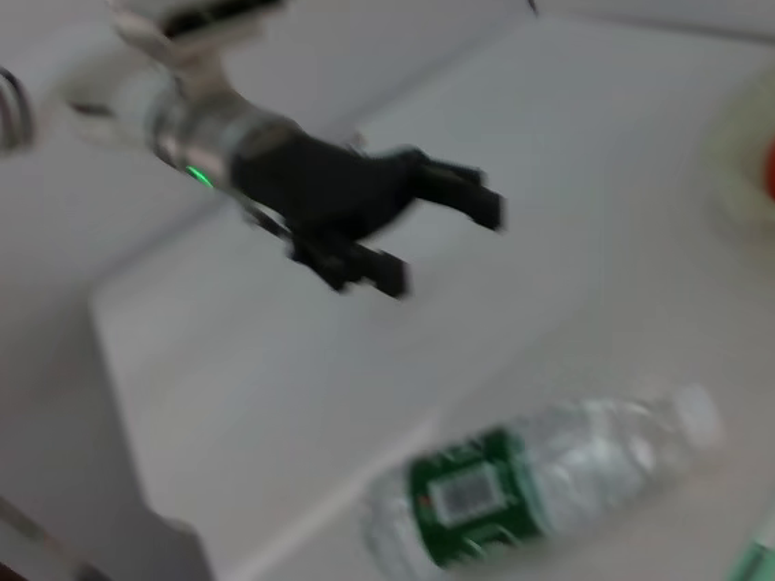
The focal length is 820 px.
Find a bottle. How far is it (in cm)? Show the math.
Location: (544, 475)
Edges: (521, 417), (561, 536)
Size in the image = √((561 − 521)² + (536 − 417)²) = 126 px
True size ≈ 6.7 cm
Distance from the camera = focal length × true size ÷ size in the image = 820 × 6.7 ÷ 126 = 43.6 cm
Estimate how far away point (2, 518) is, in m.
0.972
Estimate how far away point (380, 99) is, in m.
0.997
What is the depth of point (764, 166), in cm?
55.0
